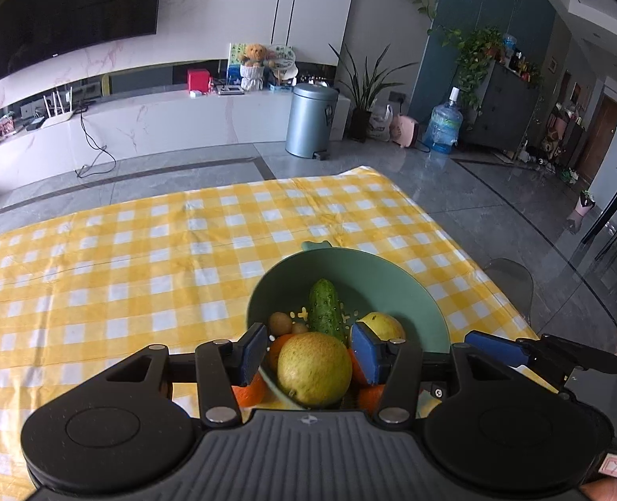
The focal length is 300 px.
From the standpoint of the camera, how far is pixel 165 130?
136.5cm

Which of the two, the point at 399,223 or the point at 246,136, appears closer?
the point at 399,223

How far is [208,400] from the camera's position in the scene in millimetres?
64

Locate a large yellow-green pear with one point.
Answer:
[314, 368]

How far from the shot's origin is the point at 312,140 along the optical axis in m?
1.539

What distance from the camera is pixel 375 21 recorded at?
5.138ft

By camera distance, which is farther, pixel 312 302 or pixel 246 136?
pixel 246 136

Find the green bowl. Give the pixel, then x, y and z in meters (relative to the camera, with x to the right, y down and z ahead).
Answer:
(410, 279), at (0.111, 0.031, 0.307)

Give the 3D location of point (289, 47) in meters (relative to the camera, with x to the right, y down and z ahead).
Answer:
(-0.116, -1.258, 1.509)

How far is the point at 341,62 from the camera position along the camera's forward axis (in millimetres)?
1729

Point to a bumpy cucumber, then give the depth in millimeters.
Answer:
[325,310], 300 millimeters

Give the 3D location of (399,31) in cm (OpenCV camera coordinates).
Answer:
(67.2, -163.3, 167.0)

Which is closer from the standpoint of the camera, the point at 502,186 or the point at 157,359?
the point at 157,359

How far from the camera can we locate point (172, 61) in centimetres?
131.2

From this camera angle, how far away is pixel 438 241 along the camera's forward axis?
0.507m

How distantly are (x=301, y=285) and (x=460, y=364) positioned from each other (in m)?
0.248

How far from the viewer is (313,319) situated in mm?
299

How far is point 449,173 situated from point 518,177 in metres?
1.250

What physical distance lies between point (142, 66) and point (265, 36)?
2.472ft

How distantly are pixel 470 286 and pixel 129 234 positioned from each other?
1.808 ft
